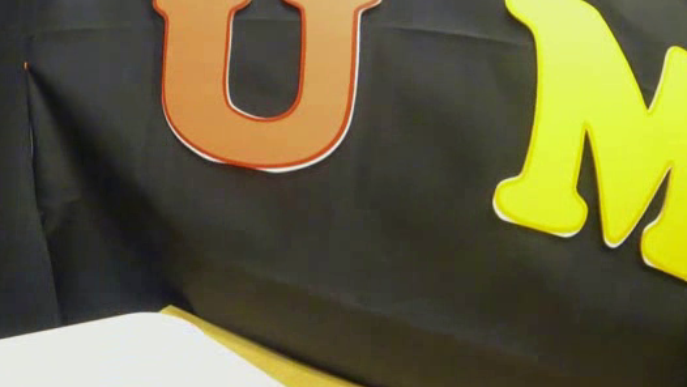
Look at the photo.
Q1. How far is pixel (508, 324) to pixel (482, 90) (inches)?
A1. 11.4 inches

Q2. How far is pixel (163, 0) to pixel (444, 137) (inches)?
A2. 16.1 inches

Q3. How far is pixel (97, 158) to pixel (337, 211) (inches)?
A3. 15.0 inches

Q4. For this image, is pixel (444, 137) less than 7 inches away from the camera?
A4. No

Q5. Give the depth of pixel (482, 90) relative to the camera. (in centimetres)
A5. 42.8 centimetres

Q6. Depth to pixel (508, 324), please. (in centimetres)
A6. 46.0 centimetres

